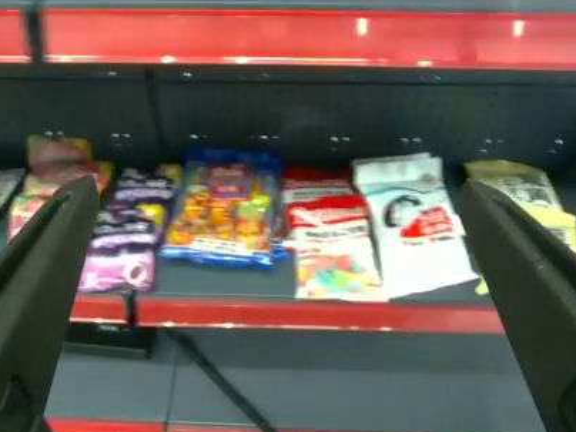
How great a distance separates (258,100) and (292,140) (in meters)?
0.10

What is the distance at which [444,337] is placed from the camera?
1.06 m

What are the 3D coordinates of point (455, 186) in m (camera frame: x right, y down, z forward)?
(0.284, -0.050, 0.826)

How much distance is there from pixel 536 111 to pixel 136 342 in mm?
863

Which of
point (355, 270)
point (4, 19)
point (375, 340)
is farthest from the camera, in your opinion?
point (375, 340)

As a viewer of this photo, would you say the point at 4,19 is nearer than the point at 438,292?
Yes

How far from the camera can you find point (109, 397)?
0.92 metres

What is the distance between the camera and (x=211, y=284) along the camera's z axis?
664 millimetres

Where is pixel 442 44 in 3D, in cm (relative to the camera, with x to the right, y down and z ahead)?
(11.8, -13.1, 36.9)

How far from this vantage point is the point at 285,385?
96.6 centimetres

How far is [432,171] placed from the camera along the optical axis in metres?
0.78

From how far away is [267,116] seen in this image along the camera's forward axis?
777mm

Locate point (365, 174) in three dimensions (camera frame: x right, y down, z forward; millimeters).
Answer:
(121, -64, 751)

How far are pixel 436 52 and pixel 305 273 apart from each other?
0.38 meters

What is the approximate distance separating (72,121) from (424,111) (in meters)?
0.59

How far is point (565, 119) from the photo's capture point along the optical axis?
2.653 ft

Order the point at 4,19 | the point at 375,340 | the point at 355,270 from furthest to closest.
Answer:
the point at 375,340 > the point at 355,270 > the point at 4,19

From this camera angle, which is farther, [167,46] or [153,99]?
[153,99]

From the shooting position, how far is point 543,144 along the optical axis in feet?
2.77

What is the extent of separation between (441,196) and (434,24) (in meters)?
0.42

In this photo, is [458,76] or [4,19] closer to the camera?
[4,19]

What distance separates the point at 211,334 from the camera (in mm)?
1021

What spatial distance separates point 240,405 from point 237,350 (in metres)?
0.12
